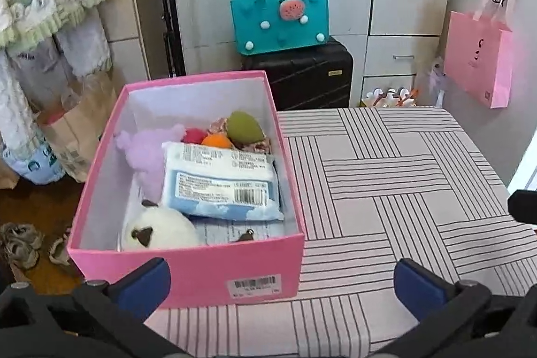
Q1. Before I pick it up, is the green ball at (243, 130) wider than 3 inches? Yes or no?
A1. No

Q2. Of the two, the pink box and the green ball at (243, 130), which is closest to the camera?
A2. Looks like the pink box.

